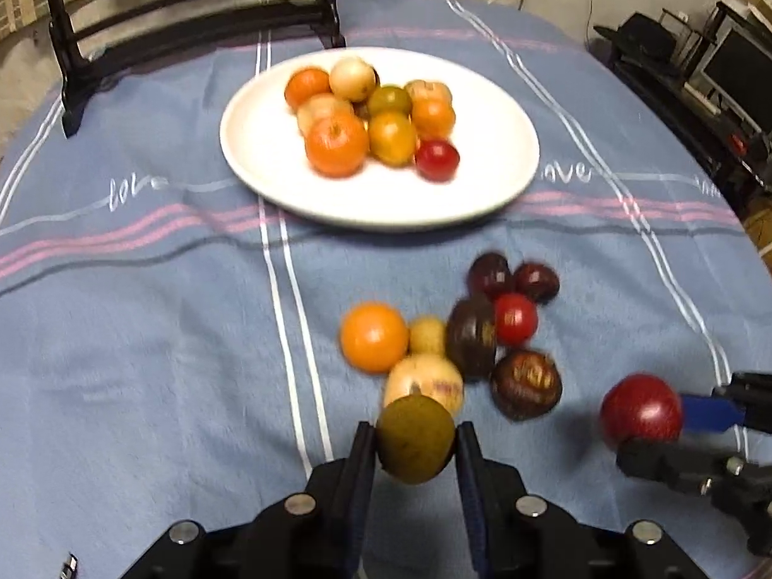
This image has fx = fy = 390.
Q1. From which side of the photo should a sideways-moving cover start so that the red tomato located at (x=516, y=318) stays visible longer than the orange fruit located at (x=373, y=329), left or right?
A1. left

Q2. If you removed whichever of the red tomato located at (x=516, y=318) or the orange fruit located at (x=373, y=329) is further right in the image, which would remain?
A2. the orange fruit

